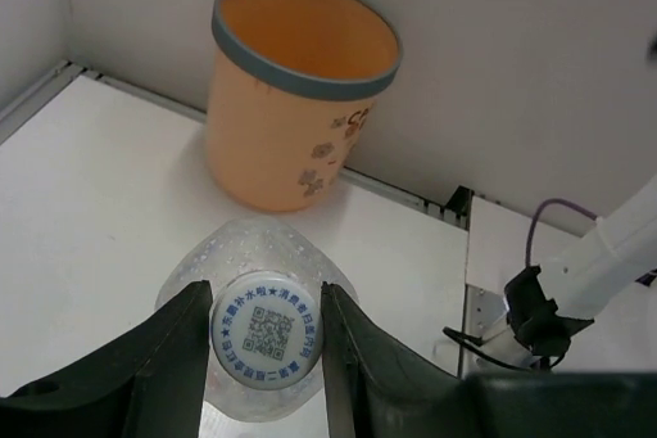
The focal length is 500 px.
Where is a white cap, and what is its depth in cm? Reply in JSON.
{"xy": [267, 342], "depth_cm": 12.7}
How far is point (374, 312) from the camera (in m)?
0.678
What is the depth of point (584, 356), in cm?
71.6
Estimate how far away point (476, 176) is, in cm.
85.4
